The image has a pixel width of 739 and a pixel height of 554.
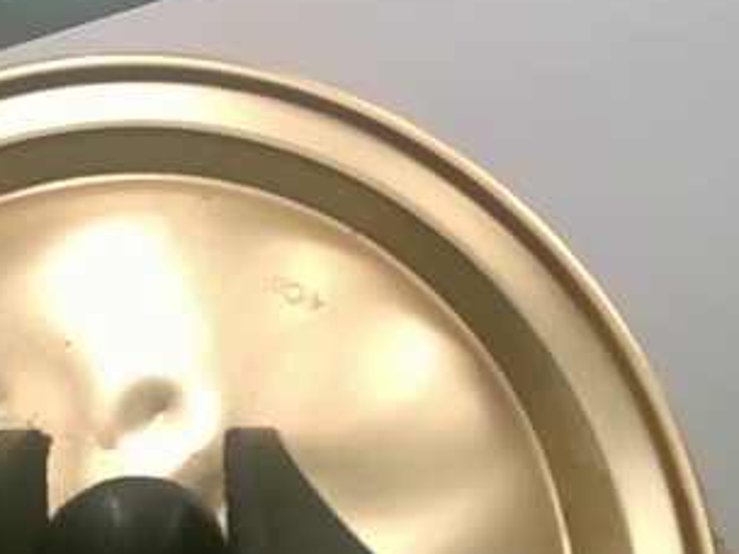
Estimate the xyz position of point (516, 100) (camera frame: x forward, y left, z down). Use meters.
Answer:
(0.502, -0.075, -0.092)

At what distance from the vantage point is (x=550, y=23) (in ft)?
1.65

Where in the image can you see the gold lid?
(416,382)

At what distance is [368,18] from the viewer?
48.2 centimetres

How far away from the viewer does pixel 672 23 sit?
20.42 inches

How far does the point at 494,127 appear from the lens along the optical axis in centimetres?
50.0

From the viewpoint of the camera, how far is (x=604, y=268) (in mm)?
520

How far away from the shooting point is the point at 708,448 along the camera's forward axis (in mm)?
546

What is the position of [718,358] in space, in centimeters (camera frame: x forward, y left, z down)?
(54.2, -18.6, 4.3)

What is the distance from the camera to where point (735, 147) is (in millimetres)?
532

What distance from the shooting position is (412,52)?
19.21 inches
